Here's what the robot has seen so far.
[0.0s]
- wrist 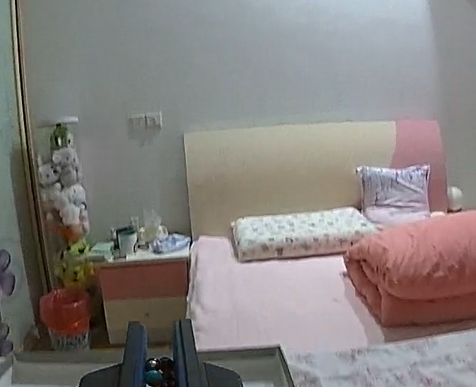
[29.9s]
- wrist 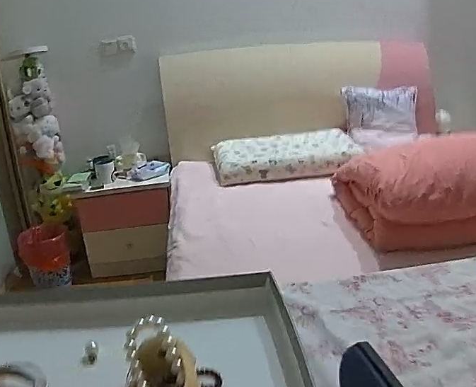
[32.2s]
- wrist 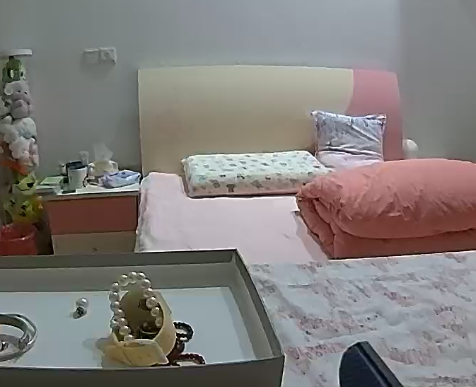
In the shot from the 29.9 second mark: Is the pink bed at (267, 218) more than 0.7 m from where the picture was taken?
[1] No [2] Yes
2
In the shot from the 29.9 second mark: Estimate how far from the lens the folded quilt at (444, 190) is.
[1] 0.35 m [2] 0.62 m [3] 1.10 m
3
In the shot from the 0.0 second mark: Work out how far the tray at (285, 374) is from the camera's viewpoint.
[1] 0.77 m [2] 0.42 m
2
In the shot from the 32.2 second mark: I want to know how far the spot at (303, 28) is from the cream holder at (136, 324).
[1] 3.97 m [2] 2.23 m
2
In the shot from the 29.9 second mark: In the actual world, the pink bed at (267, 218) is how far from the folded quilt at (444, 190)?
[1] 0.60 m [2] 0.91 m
1
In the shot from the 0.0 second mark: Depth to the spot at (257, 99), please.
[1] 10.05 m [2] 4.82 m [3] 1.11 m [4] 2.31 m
4
